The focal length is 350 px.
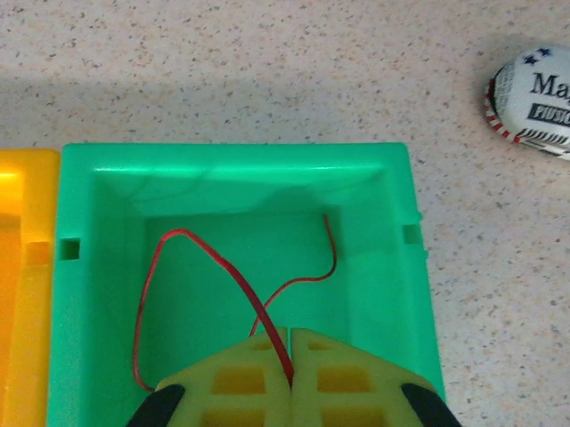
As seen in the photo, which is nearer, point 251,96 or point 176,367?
point 176,367

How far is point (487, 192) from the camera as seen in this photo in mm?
220

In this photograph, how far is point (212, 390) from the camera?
0.064 meters

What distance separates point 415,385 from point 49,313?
0.101 m

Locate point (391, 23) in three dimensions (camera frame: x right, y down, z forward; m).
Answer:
(0.072, -0.133, 0.237)

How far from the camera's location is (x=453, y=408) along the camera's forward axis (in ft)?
0.620

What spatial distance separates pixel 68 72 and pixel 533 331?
311 mm

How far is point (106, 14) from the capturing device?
0.687 feet

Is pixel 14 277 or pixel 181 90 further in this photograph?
pixel 181 90

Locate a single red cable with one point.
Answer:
[209,253]

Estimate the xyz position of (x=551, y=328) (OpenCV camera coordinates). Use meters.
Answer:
(0.159, 0.067, 0.207)

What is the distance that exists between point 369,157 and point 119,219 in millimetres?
98

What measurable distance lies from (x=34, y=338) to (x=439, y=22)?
28.8 centimetres

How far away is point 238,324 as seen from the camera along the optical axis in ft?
0.584

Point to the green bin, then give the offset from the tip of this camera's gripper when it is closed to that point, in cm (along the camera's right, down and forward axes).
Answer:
(81,294), offset (-6.2, -1.1, 1.0)

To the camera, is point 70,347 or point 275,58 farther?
point 275,58

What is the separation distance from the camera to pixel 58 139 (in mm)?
190

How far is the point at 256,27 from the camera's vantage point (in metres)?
0.222

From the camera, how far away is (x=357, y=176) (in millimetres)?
132
